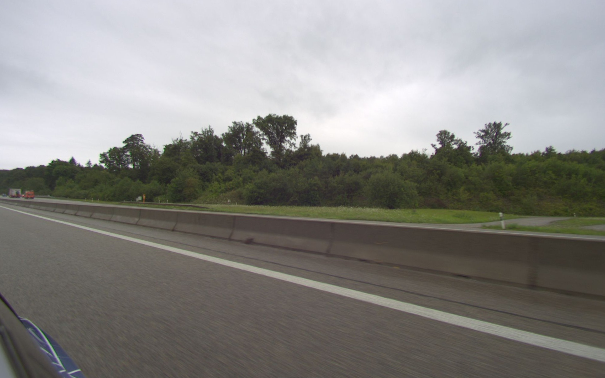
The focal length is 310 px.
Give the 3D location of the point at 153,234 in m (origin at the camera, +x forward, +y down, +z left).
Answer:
(12.04, 1.72, 5.52)

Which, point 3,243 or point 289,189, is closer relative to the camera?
point 3,243

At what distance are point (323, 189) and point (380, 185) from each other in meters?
28.6

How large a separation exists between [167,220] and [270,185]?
65016mm

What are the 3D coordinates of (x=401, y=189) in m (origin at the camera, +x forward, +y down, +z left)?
(51.50, 0.32, -16.99)

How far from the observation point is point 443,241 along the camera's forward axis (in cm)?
595

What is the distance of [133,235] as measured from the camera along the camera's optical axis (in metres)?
11.5

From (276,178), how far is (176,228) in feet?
218

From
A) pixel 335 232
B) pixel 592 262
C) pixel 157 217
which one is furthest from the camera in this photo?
pixel 157 217

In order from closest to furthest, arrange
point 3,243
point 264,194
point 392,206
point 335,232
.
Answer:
1. point 335,232
2. point 3,243
3. point 392,206
4. point 264,194

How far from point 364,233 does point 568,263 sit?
11.4 feet

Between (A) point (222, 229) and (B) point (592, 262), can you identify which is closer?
(B) point (592, 262)

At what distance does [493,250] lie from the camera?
540 cm

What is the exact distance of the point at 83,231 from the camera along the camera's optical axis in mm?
13295

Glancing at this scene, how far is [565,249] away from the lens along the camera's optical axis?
15.6 feet

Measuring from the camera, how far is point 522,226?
19307 mm

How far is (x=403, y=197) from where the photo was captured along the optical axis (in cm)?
5049

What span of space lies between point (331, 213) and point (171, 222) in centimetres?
2561

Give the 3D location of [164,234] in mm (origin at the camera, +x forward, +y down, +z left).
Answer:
(11834, 1720, 5007)

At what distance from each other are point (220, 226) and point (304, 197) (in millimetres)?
67832

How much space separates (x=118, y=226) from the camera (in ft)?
50.0

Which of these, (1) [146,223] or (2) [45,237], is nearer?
(2) [45,237]

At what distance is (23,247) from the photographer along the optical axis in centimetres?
903
